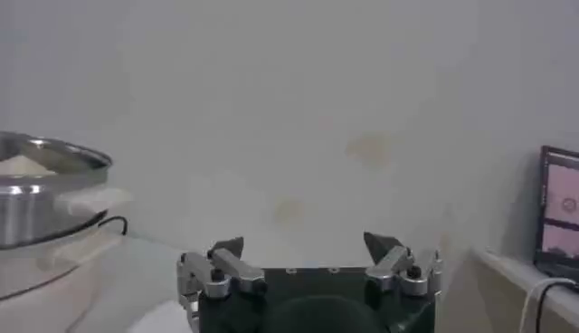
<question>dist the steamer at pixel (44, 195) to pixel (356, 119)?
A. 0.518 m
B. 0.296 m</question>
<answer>A. 0.518 m</answer>
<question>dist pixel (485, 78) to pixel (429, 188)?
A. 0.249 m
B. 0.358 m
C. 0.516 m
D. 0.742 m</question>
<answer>A. 0.249 m</answer>
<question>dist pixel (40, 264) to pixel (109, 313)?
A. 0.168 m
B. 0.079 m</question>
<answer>A. 0.168 m</answer>
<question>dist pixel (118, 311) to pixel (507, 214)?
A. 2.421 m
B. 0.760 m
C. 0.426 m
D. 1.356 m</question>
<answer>B. 0.760 m</answer>
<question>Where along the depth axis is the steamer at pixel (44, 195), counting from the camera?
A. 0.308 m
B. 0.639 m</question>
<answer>A. 0.308 m</answer>
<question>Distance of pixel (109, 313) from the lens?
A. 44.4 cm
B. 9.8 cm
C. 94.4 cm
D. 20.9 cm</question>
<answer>A. 44.4 cm</answer>
